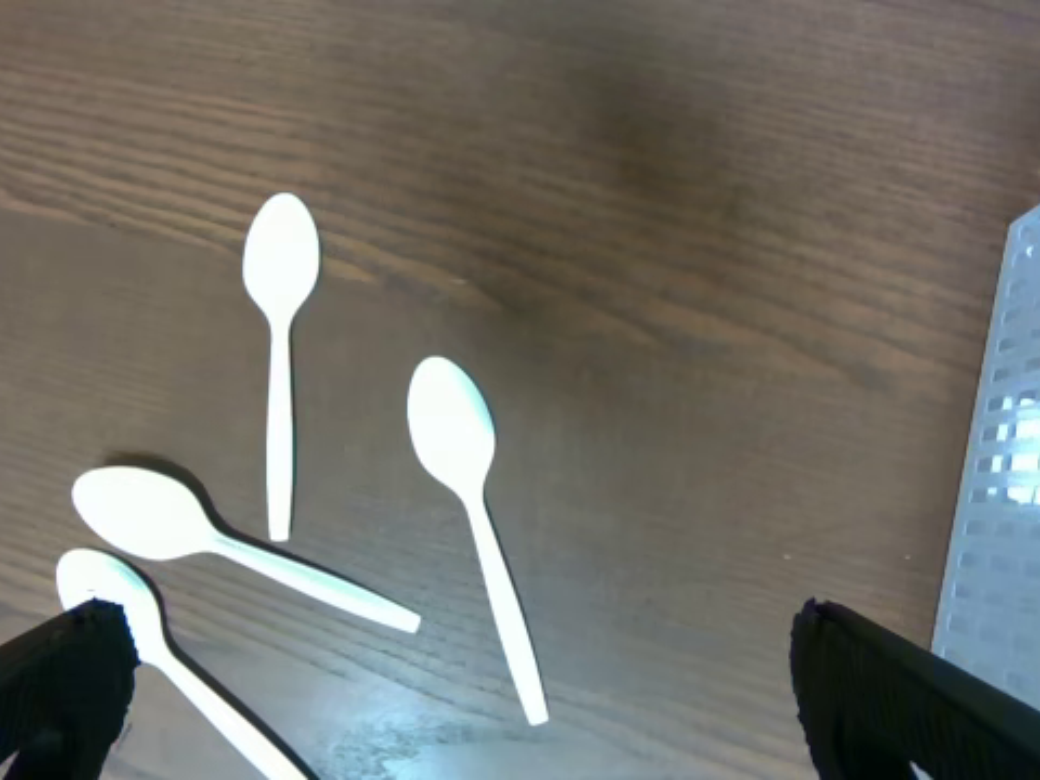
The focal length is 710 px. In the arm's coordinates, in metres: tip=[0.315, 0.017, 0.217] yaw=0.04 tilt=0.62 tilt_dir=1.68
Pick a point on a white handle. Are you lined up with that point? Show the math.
White handle: pixel (503, 599)
Going straight down, the gripper lands at: (477, 548)
Offset right in the picture ≈ 0.012 m
Offset up in the picture ≈ -0.023 m
Picture right, in the arm's axes = (cos(yaw), sin(yaw)) = (cos(0.04), sin(0.04)) = (0.999, 0.040)
Picture up, in the arm's axes = (-sin(yaw), cos(yaw)) = (-0.040, 0.999)
Move = offset right × picture right + offset up × picture up = 0.012 × (0.999, 0.040) + (-0.023) × (-0.040, 0.999) = (0.013, -0.022) m
Target = tip + move = (0.315, 0.017) + (0.013, -0.022) = (0.328, -0.005) m
Distance to move = √(0.013² + (-0.022)²) = 0.026 m
Lined up (within 0.02 m)? 0.026 ≥ 0.02, so no
